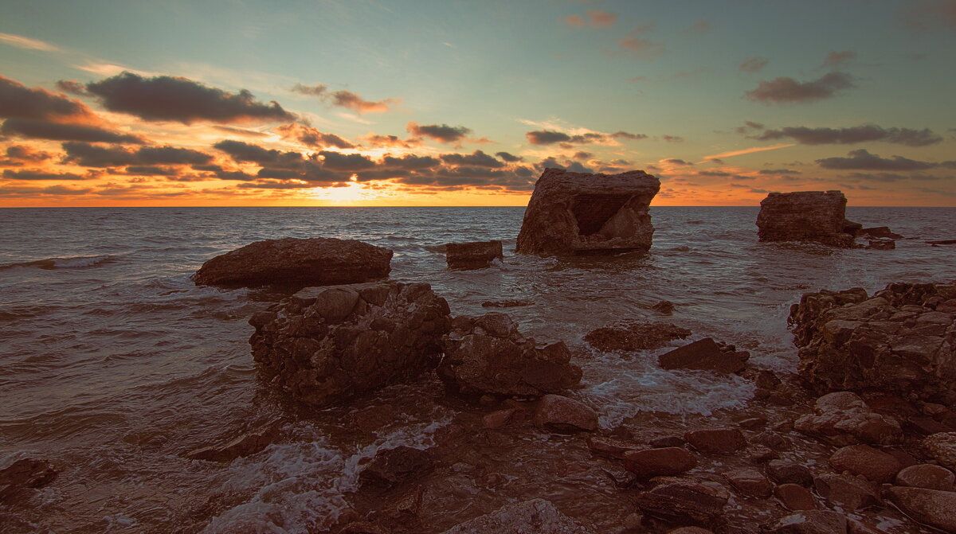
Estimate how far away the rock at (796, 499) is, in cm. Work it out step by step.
Edge pixels: (776, 497), (814, 497)
True size ≈ 29.3 cm
Size in the image = 814 − 776 = 38 px
Focal length ≈ 410 px
Depth = focal length × true size ÷ size in the image = 410 × 29.3 ÷ 38 = 316.1 cm
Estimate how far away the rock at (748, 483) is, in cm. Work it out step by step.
Edge pixels: (722, 475), (774, 486)
True size ≈ 41.3 cm
Size in the image = √((774 − 722)² + (486 − 475)²) = 53 px
Depth = focal length × true size ÷ size in the image = 410 × 41.3 ÷ 53 = 319.5 cm
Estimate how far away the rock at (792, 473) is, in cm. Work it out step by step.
Edge pixels: (765, 470), (812, 475)
True size ≈ 38.8 cm
Size in the image = √((812 − 765)² + (475 − 470)²) = 47 px
Depth = focal length × true size ÷ size in the image = 410 × 38.8 ÷ 47 = 338.5 cm
